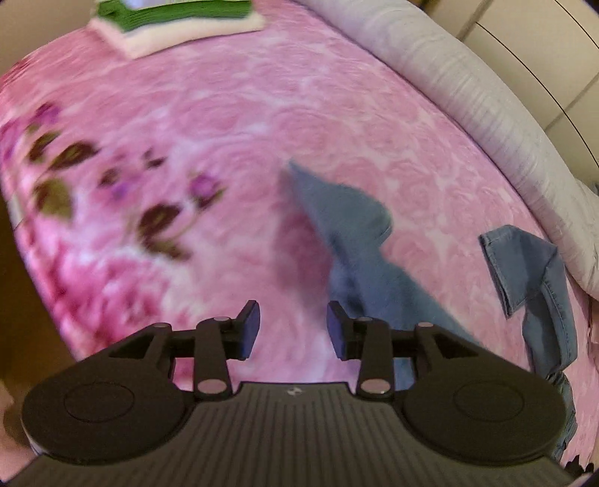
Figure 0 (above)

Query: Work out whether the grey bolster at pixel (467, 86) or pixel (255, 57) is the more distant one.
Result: grey bolster at pixel (467, 86)
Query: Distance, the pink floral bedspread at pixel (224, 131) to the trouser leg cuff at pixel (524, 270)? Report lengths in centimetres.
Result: 60.5
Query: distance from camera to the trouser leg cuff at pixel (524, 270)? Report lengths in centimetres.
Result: 43.8
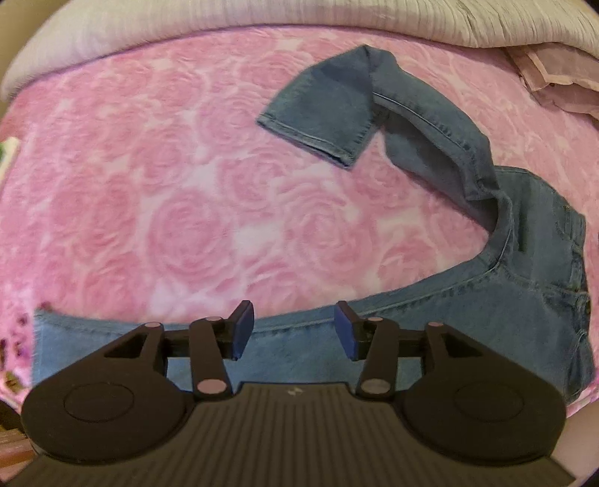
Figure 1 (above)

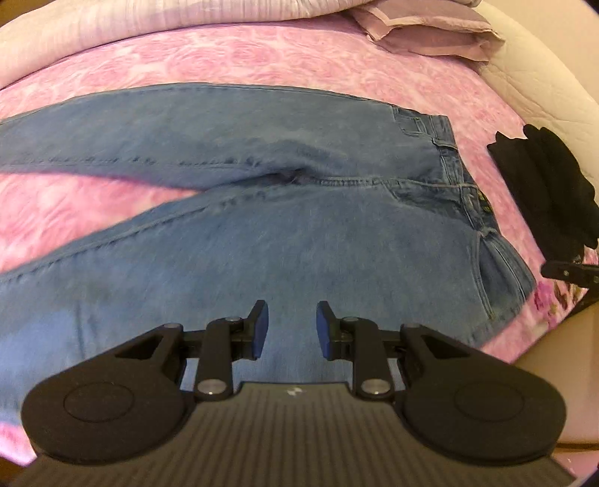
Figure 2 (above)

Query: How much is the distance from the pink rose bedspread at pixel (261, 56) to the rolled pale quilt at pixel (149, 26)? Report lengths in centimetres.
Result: 31.4
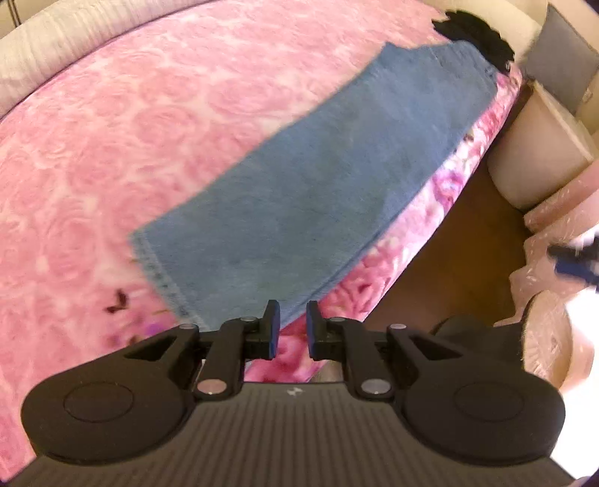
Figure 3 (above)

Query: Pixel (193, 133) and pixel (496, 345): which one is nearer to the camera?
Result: pixel (193, 133)
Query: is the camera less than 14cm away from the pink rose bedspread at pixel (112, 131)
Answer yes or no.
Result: No
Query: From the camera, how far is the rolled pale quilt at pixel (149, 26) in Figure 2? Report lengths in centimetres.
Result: 44.4
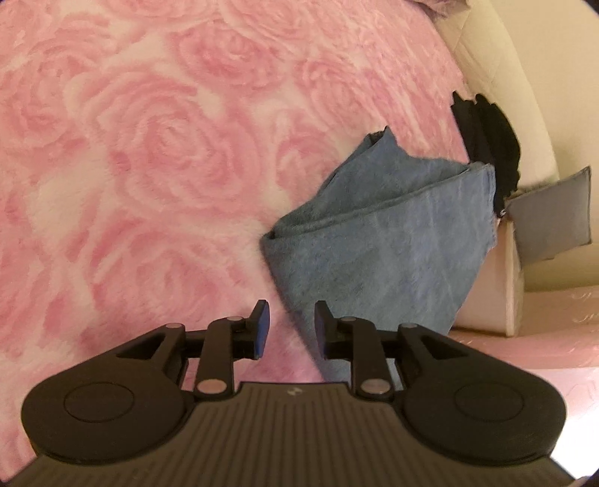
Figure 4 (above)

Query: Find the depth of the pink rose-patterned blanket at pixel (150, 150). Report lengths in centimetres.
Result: 15.9
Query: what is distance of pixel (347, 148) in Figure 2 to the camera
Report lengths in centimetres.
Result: 33.8
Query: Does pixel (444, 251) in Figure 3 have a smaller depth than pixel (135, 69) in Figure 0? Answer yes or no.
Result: No
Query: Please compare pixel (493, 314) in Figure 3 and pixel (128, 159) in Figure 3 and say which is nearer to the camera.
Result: pixel (128, 159) in Figure 3
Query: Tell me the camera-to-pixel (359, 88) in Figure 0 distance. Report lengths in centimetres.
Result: 49.4
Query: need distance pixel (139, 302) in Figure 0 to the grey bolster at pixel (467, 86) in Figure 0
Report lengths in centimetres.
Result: 76.5
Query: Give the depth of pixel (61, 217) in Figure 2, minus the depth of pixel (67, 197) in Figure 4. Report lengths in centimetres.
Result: 12.7
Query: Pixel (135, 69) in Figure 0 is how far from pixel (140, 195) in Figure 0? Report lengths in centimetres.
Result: 25.1
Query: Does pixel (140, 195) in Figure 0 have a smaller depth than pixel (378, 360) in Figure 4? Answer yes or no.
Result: No
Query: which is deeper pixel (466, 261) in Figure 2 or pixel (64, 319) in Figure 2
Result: pixel (466, 261) in Figure 2
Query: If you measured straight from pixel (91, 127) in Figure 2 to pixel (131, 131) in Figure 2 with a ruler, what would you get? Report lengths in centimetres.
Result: 8.5
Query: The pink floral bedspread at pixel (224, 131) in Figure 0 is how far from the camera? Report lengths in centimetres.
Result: 33.0
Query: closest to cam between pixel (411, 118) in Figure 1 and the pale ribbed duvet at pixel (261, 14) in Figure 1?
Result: pixel (411, 118) in Figure 1
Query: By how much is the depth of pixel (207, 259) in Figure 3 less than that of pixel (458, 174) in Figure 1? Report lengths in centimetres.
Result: 4.4
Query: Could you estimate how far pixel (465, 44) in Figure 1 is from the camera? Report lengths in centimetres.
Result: 43.4
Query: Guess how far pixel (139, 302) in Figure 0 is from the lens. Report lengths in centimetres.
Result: 21.2
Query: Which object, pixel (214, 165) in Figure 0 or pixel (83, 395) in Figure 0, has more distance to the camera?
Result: pixel (214, 165) in Figure 0
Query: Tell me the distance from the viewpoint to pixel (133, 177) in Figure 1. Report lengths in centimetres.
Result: 36.8
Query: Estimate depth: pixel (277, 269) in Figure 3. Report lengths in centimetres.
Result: 27.5
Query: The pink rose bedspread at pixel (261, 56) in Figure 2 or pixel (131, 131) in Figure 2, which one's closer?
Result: pixel (131, 131) in Figure 2
